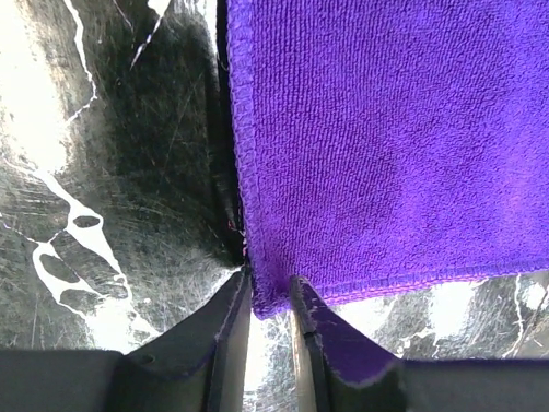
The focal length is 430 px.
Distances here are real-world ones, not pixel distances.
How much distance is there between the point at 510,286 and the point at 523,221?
54mm

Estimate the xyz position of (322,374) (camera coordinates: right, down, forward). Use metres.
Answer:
(0.007, 0.026, 0.065)

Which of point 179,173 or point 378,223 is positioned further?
point 378,223

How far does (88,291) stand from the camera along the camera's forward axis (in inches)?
5.53

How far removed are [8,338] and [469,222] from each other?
17.2cm

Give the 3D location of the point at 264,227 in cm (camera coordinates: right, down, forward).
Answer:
(-0.3, 0.7, 13.8)

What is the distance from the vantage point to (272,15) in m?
0.110

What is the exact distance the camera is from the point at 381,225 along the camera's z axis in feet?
0.499

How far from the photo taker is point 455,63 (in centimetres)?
13.0

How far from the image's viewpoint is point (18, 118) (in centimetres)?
10.9

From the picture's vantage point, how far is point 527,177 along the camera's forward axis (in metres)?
0.162

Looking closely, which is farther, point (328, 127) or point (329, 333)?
point (328, 127)

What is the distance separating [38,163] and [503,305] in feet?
0.717

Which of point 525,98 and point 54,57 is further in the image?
point 525,98

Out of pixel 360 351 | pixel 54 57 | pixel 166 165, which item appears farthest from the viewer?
pixel 166 165

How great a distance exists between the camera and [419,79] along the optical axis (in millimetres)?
129

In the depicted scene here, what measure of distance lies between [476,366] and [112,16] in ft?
0.352

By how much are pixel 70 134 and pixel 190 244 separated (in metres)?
0.050

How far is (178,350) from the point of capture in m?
0.078

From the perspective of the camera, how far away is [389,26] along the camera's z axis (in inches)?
4.69

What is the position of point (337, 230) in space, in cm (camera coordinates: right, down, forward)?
(2.2, 0.9, 14.8)

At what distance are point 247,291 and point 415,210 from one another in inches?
2.62

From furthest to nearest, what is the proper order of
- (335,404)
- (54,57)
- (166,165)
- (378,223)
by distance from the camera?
(378,223) → (166,165) → (54,57) → (335,404)
